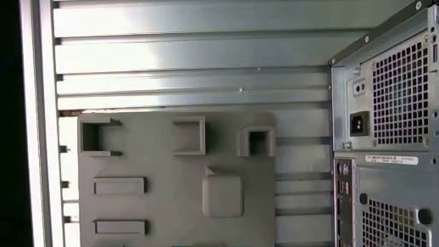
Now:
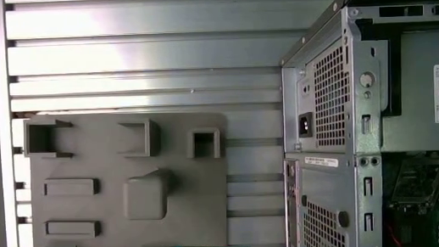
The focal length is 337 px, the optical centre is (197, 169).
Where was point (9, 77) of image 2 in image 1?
[56, 75]
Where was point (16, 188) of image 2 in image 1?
[62, 187]
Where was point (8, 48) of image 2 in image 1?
[55, 46]
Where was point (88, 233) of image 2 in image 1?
[138, 232]
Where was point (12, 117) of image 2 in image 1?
[58, 115]
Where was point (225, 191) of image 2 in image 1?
[274, 190]
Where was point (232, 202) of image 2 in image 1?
[279, 201]
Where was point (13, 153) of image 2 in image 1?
[60, 151]
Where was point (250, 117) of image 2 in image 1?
[298, 116]
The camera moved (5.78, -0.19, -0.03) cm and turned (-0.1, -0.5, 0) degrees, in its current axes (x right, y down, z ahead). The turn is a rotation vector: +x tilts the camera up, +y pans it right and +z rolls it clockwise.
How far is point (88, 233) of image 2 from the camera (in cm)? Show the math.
Same point in image 1: (138, 232)
Lens distortion: small
Corrected for the turn = (138, 232) rotated by (0.1, 0.5, 0) degrees = (141, 231)
Shift in x = 141 - 88 = 53 px
Pixels from centre = 141 - 197 = -56 px
Depth = (focal length * move right - pixels from centre * move ahead) / shift = (337 * 5.78 - (-56) * (-0.03)) / 53 = (1947.86 - 1.68) / 53 = 1946.18 / 53 = 36.7 cm
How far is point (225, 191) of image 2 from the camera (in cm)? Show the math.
Same point in image 1: (274, 190)
Lens distortion: small
Corrected for the turn = (274, 190) rotated by (0.1, 0.5, 0) degrees = (277, 189)
Shift in x = 277 - 225 = 52 px
Pixels from centre = 277 - 197 = 80 px
Depth = (focal length * move right - pixels from centre * move ahead) / shift = (337 * 5.78 - 80 * (-0.03)) / 52 = (1947.86 - (-2.4)) / 52 = 1950.26 / 52 = 37.5 cm
